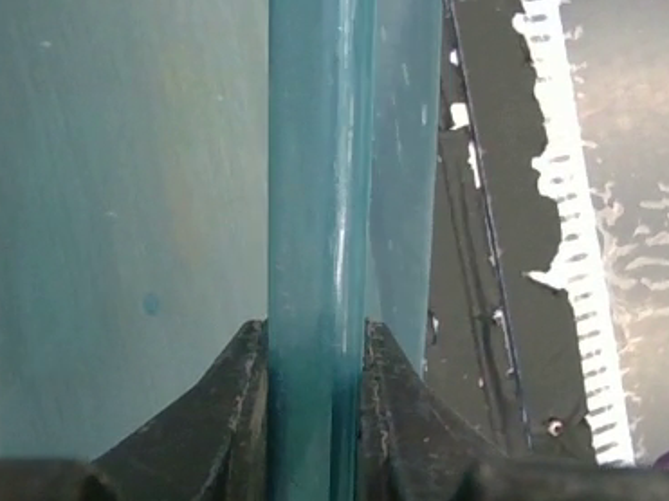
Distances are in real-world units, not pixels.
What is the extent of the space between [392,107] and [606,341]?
18.4cm

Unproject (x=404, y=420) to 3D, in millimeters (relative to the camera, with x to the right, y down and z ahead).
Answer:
(8, 21, 94)

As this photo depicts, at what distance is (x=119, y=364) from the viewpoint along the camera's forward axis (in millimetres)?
345

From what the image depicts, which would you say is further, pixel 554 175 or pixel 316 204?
pixel 554 175

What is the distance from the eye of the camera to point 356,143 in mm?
120

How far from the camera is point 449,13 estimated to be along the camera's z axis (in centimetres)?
40.0

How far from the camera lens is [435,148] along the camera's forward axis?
400 millimetres

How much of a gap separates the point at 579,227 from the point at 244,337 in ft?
1.103

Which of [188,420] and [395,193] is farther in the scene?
[395,193]

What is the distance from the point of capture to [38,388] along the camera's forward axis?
0.332 m

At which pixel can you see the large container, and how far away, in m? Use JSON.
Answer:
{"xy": [98, 80], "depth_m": 0.339}

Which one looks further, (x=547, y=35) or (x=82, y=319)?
(x=547, y=35)

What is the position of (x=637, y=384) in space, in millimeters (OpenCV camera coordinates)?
(173, 77, 448)

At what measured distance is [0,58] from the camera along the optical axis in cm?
32.4

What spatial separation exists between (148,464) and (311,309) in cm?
4.6

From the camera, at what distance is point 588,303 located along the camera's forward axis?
0.435m

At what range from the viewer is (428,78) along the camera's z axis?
0.396 m

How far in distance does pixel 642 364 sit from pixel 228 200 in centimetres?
25.8
